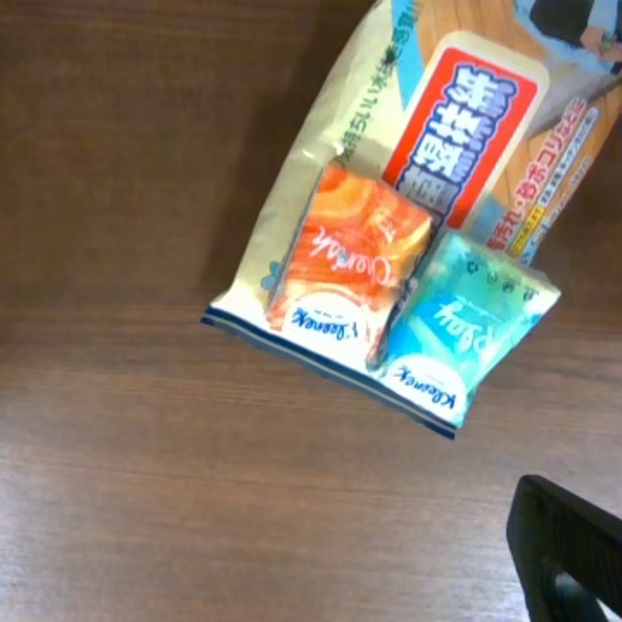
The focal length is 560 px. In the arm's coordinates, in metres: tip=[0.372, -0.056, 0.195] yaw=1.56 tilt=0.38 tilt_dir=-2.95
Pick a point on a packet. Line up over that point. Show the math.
Packet: pixel (481, 87)
Where the gripper would land: (265, 351)
Error right in the image: about 0.092 m
Error up in the image: about 0.119 m
Image right, in the arm's axes = (cos(yaw), sin(yaw)) = (cos(1.56), sin(1.56)) = (0.011, 1.000)
Image up, in the arm's axes = (-sin(yaw), cos(yaw)) = (-1.000, 0.011)
Move = error right * image right + error up * image up = 0.092 * (0.011, 1.000) + 0.119 * (-1.000, 0.011) = (-0.118, 0.093) m
Goal = tip + move = (0.372, -0.056) + (-0.118, 0.093) = (0.254, 0.037) m
Length of the move = sqrt((-0.118)^2 + 0.093^2) = 0.150 m
Lined up already (within 0.02 m)? 0.150 >= 0.02, so no
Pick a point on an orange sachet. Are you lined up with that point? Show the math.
Orange sachet: pixel (361, 241)
Where the gripper would land: (265, 351)
Error right in the image: about 0.041 m
Error up in the image: about 0.052 m
Image right, in the arm's axes = (cos(yaw), sin(yaw)) = (cos(1.56), sin(1.56)) = (0.011, 1.000)
Image up, in the arm's axes = (-sin(yaw), cos(yaw)) = (-1.000, 0.011)
Move = error right * image right + error up * image up = 0.041 * (0.011, 1.000) + 0.052 * (-1.000, 0.011) = (-0.052, 0.042) m
Goal = tip + move = (0.372, -0.056) + (-0.052, 0.042) = (0.320, -0.014) m
Length of the move = sqrt((-0.052)^2 + 0.042^2) = 0.067 m
Lined up (within 0.02 m)? 0.067 >= 0.02, so no
